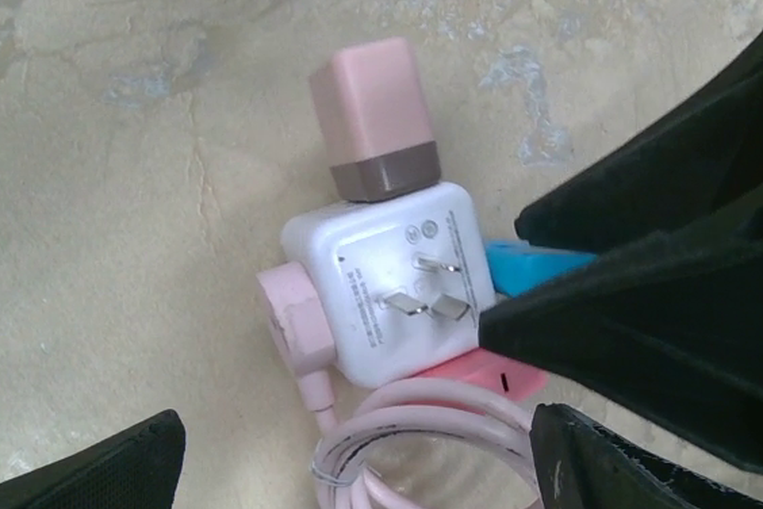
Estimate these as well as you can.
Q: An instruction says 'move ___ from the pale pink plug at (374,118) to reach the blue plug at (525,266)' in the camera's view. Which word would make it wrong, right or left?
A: left
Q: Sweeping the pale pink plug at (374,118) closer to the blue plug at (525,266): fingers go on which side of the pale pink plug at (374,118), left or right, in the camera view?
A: left
